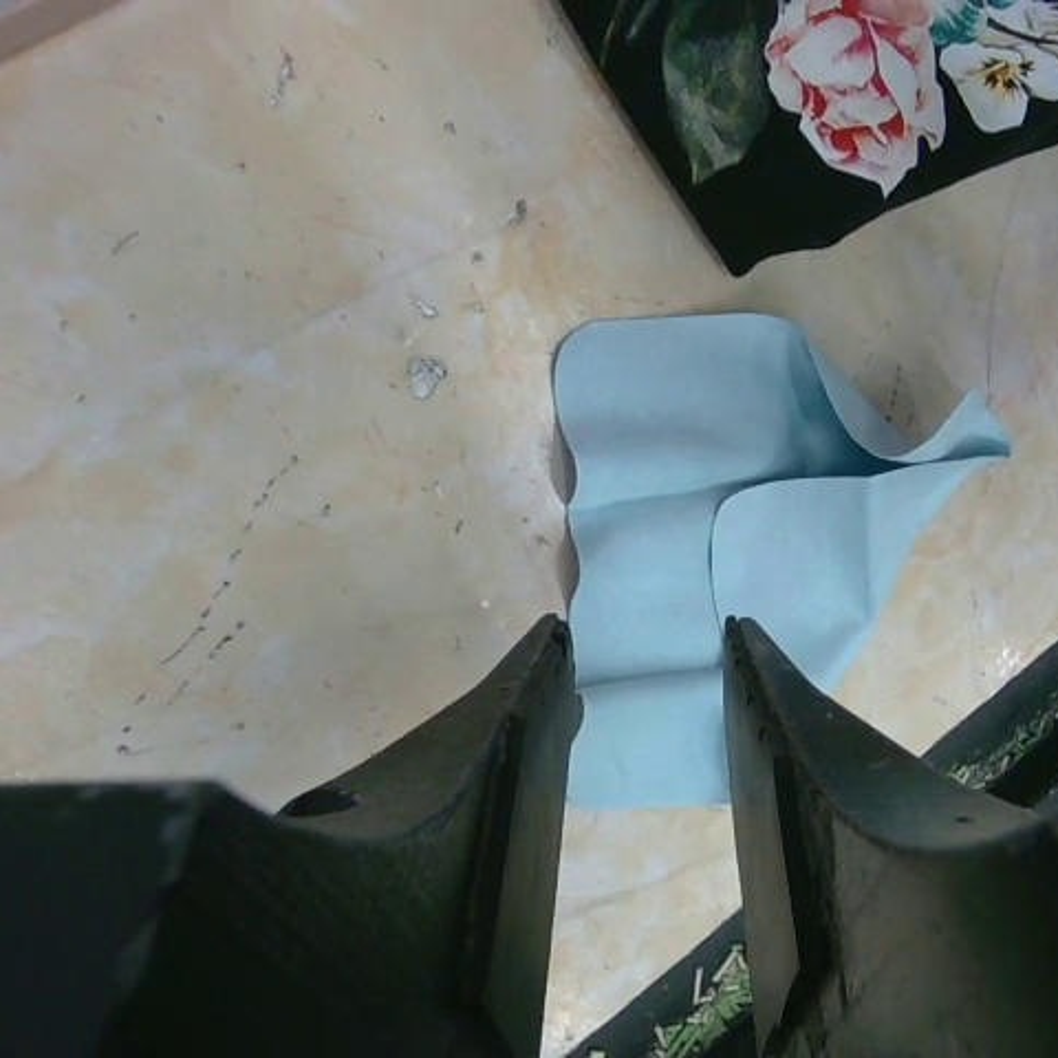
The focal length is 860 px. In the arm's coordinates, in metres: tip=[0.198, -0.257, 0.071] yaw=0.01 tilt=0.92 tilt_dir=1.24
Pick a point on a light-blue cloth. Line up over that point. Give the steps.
Light-blue cloth: pixel (748, 490)
Spot straight below the gripper: (547, 606)
Error right in the picture ≈ 0.053 m
Error up in the picture ≈ 0.027 m
Picture right, in the arm's axes = (cos(yaw), sin(yaw)) = (cos(0.01), sin(0.01)) = (1.000, 0.010)
Picture up, in the arm's axes = (-sin(yaw), cos(yaw)) = (-0.010, 1.000)
Move = error right × picture right + error up × picture up = 0.053 × (1.000, 0.010) + 0.027 × (-0.010, 1.000) = (0.053, 0.028) m
New position = tip + move = (0.198, -0.257) + (0.053, 0.028) = (0.251, -0.229) m
Distance to move = √(0.053² + 0.028²) = 0.060 m
Already lined up (within 0.02 m)? 0.060 ≥ 0.02, so no
